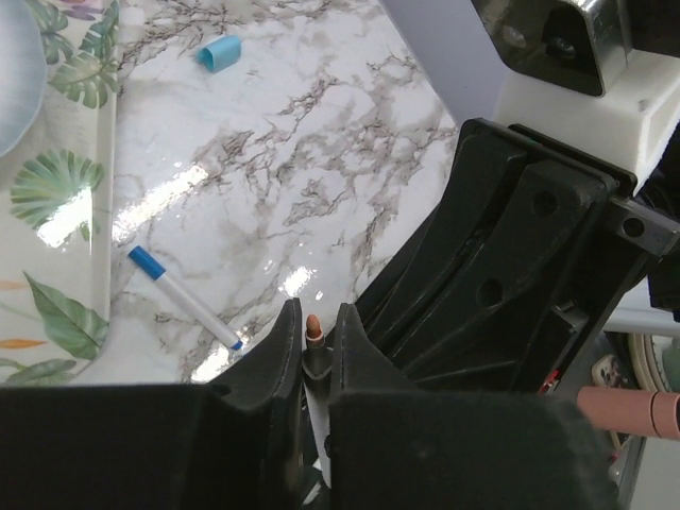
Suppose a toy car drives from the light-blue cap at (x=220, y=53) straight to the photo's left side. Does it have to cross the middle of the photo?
no
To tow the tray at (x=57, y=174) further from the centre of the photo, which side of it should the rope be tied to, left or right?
left
